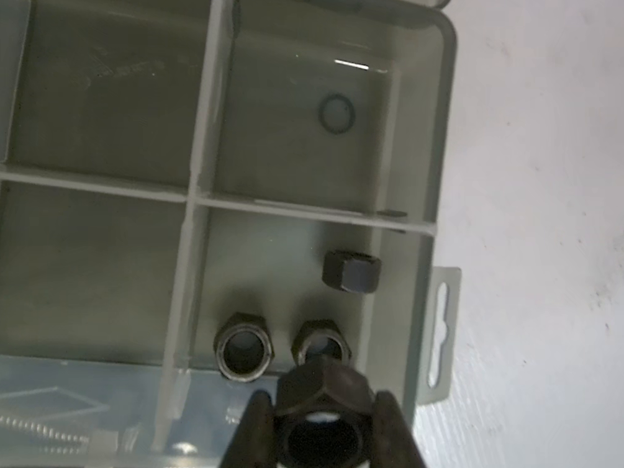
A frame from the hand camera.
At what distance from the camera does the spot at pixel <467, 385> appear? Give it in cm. I'd estimate 19.4 cm.
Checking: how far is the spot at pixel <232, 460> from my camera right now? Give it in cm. Roughly 7.8 cm.
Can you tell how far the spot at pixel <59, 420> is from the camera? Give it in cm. Estimated at 12.6 cm.
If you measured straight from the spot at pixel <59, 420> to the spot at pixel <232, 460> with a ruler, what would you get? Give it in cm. It's about 7.5 cm.
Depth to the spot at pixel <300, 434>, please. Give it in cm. 9.3 cm from the camera.
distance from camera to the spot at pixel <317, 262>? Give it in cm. About 17.2 cm from the camera.
